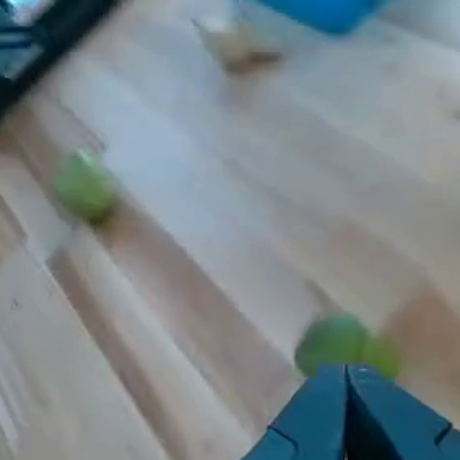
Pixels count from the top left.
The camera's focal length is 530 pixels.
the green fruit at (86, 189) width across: 0.051 m
